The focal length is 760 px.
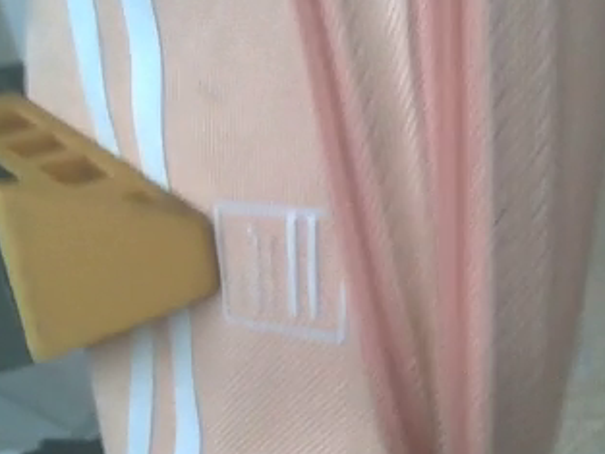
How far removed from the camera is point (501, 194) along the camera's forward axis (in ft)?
0.322

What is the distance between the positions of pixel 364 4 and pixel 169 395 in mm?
92

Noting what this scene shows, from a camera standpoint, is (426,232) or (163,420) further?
(163,420)

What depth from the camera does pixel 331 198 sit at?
114 mm

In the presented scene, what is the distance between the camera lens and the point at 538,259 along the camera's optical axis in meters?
0.101

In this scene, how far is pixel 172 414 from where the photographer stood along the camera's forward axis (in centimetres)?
15.9

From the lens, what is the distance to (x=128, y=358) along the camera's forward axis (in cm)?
16.5

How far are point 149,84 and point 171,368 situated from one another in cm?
5.6

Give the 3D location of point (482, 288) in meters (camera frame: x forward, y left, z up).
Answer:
(0.101, -0.024, -0.008)

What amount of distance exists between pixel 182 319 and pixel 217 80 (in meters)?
0.048

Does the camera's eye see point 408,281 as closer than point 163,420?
Yes

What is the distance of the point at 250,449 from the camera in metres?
0.146

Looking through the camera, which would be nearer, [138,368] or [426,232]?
[426,232]

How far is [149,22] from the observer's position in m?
0.140

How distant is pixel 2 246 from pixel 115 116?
3.2 centimetres

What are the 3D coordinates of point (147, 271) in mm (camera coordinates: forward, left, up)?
(141, 28, -8)

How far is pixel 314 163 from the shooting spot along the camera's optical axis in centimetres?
12.3
